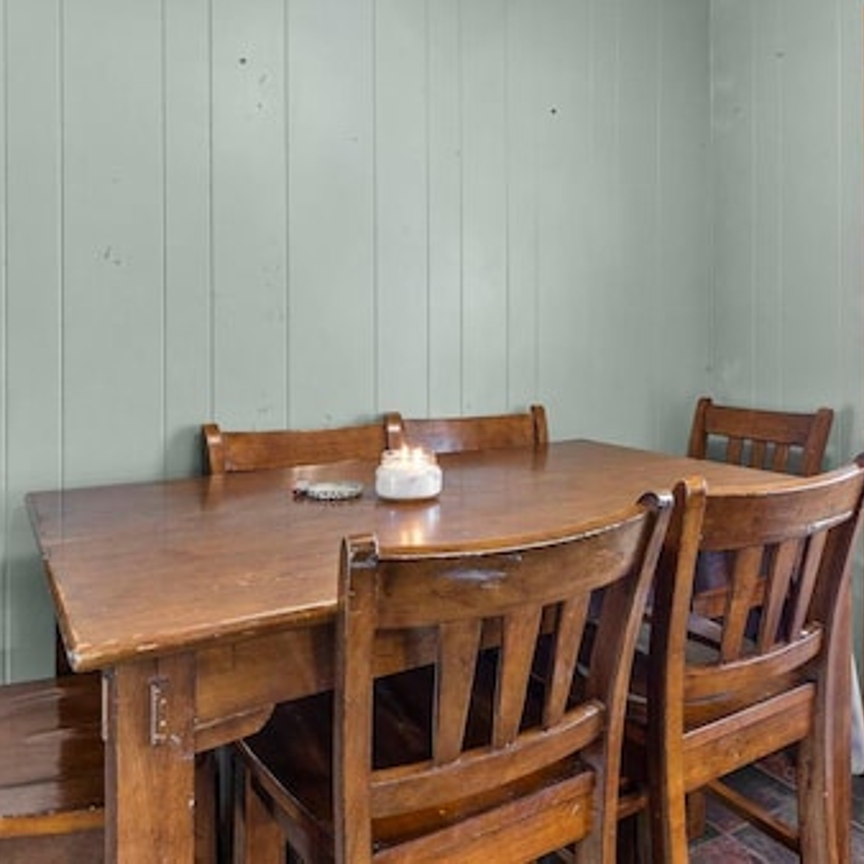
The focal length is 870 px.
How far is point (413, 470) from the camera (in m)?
1.782
